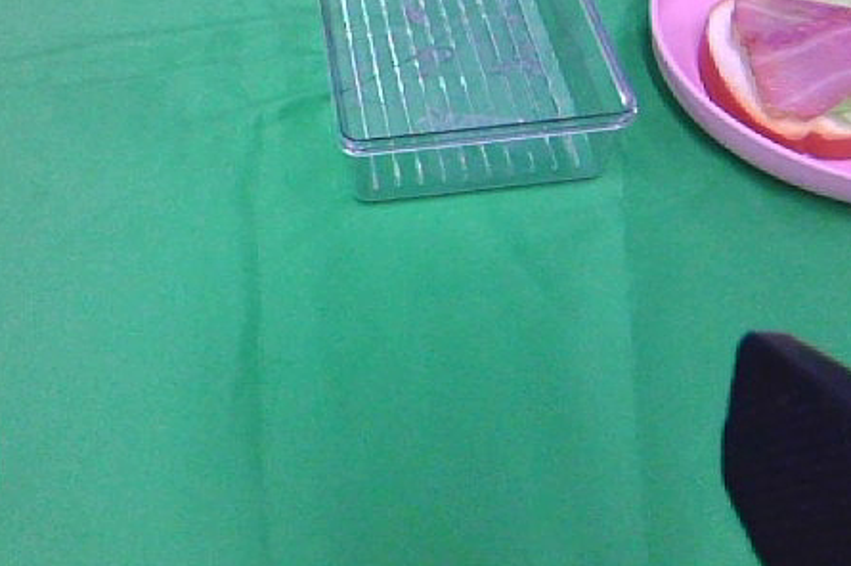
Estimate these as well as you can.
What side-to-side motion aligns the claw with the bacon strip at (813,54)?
right by 0.227 m

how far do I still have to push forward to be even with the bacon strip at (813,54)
0.343 m

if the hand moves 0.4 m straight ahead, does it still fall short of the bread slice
nope

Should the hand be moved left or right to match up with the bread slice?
right

